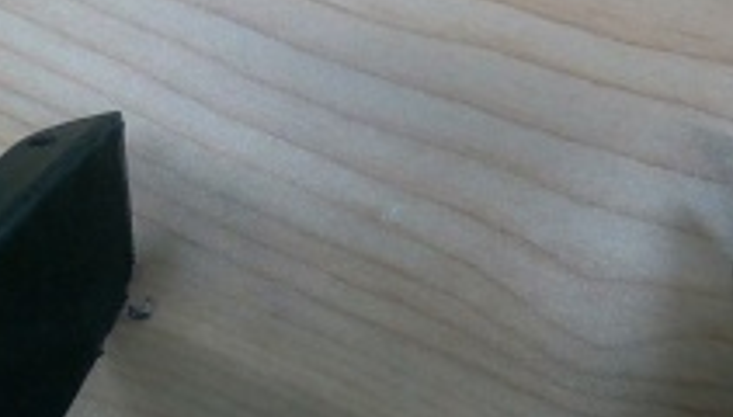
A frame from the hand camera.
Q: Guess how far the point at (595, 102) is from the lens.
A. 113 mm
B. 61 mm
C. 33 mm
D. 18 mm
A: A
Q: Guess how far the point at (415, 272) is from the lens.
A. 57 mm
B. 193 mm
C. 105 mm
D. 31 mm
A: C
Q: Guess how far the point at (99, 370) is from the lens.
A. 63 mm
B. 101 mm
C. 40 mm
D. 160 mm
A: B
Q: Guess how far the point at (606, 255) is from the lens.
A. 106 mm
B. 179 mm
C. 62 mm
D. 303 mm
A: A
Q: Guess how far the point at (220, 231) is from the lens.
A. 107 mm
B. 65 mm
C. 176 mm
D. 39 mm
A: A
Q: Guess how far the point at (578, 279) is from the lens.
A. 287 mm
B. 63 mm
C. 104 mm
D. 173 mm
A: C
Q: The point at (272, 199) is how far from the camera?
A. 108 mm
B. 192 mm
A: A
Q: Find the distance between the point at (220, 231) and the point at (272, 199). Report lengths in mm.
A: 8 mm
